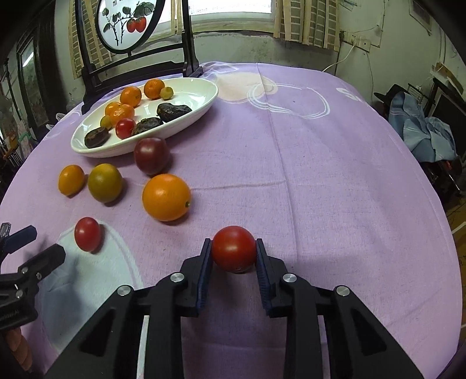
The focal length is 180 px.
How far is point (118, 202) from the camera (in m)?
0.15
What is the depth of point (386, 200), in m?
0.14
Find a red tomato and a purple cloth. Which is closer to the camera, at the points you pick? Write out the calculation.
Red tomato: pixel (233, 248), depth ≈ 10.3 cm
Purple cloth: pixel (320, 174), depth ≈ 16.6 cm
Comparison: 10.3 < 16.6
Closer to the camera: red tomato
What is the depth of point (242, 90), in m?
0.29
